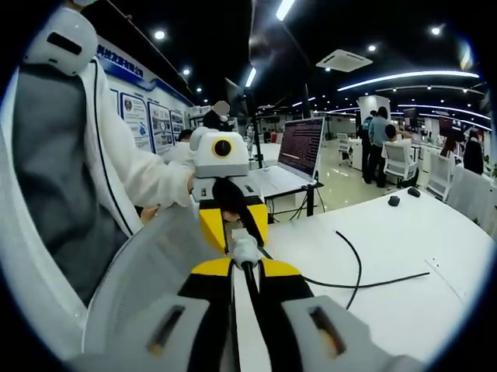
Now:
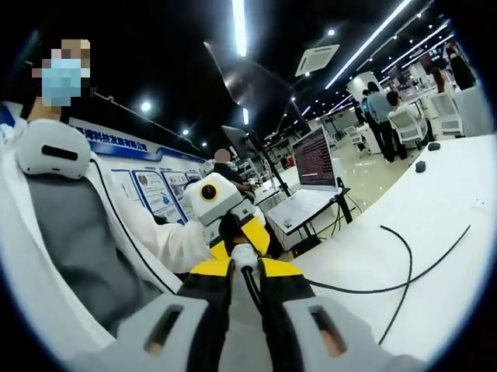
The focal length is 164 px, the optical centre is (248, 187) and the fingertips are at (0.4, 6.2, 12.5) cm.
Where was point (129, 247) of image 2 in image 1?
[98, 166]
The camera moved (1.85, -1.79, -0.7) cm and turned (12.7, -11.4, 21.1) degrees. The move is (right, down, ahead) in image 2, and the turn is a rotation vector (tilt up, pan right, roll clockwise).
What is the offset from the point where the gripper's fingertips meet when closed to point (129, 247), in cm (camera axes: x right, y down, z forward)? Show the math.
In image 1: (98, 166)
Lens distortion: too large to triangulate
Depth ~ 22.0 cm
Right of the camera ~ -21.2 cm
Down from the camera ~ 10.8 cm
From the fingertips = (right, down, depth) - fingertips = (-21.2, 10.8, 22.0) - (0.4, 6.2, 12.5) = (-21.6, 4.6, 9.5) cm
Between the fingers? no
